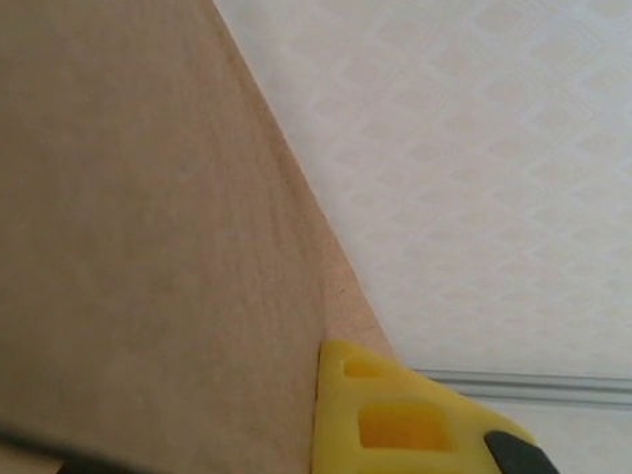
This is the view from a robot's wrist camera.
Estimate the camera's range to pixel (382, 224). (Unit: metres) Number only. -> 0.579
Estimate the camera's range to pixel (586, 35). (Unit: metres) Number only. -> 0.354
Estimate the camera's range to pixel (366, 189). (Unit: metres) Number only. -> 0.535
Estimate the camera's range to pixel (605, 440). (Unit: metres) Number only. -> 0.759
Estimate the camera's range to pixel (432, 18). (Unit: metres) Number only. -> 0.366
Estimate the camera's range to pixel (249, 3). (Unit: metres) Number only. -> 0.386
